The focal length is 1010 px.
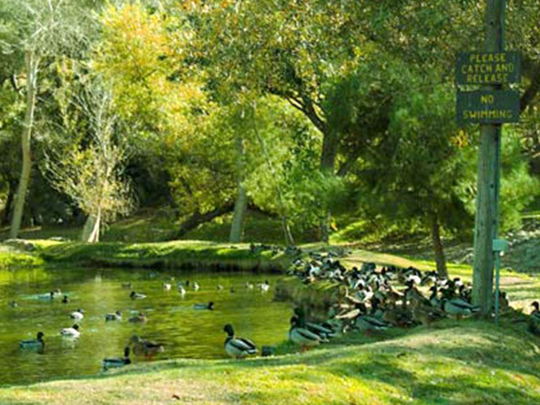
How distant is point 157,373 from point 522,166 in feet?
71.5

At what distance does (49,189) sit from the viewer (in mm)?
68092

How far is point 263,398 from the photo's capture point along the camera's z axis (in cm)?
1118

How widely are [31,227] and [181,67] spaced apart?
30853mm

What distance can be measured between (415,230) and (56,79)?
28.5m

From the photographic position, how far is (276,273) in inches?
1655

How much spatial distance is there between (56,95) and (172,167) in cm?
903

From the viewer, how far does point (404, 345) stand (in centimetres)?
1506

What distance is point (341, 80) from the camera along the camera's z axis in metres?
32.5

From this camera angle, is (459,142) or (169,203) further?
(169,203)

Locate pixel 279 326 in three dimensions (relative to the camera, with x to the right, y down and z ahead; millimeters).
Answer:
(246, 3369, 27385)

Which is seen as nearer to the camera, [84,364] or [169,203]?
[84,364]

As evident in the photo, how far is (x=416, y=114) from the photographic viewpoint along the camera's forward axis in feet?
99.4

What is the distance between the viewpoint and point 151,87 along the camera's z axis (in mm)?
53371

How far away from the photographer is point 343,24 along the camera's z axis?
21526 millimetres

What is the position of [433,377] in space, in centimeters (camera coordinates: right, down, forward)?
(215, 231, 1326)

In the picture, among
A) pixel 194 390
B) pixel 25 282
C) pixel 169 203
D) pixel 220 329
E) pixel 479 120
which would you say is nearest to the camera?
pixel 194 390

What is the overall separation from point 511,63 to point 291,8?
258 inches

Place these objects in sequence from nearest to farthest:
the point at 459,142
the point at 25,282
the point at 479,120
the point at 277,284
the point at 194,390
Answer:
the point at 194,390
the point at 479,120
the point at 459,142
the point at 277,284
the point at 25,282

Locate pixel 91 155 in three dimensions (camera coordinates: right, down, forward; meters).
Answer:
(-9.78, -2.56, 54.92)

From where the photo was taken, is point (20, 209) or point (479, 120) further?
point (20, 209)

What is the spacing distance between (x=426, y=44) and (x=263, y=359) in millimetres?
8971

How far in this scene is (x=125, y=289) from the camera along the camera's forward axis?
38044 mm
